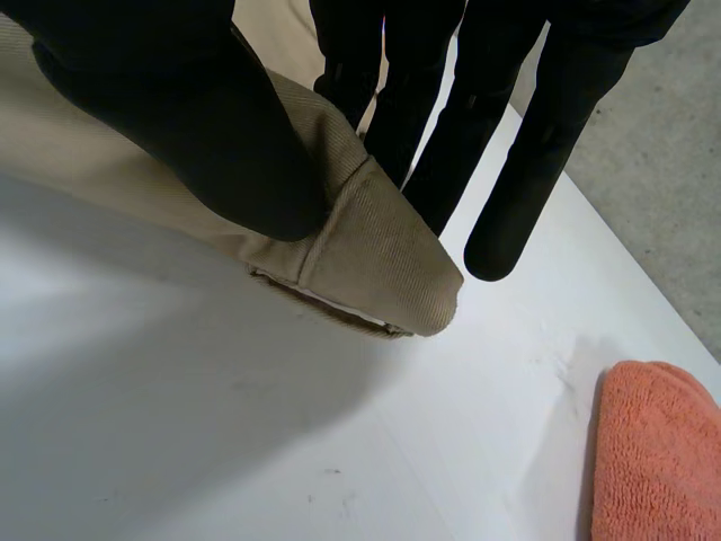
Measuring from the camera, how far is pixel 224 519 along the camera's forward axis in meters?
0.13

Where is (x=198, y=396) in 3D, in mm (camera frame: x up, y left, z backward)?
(-43, 53, -148)

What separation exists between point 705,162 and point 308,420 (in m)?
0.59

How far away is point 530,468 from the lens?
22.5 centimetres

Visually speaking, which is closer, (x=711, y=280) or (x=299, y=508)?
(x=299, y=508)

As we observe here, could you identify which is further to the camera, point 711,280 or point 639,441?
point 711,280

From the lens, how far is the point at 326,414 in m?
0.17

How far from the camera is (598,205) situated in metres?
0.61

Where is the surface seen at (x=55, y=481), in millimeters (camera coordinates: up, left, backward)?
(-56, 79, -115)

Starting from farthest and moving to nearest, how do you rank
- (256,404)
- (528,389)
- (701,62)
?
(701,62) > (528,389) > (256,404)

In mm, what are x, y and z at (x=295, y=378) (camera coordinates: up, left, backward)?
(-44, 24, -174)

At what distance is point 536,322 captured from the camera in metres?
0.31

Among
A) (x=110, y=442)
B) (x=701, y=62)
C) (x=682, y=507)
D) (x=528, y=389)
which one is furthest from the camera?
(x=701, y=62)

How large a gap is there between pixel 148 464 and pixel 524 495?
17.2cm

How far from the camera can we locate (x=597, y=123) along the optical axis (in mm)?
585

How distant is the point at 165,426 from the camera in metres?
0.14

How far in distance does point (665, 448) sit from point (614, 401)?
0.04 m

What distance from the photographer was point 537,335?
304mm

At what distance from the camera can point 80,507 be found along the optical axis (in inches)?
4.54

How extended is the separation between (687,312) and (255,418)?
620 mm

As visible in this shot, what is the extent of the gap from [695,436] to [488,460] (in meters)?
0.16

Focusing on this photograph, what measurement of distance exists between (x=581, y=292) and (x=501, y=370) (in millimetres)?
189
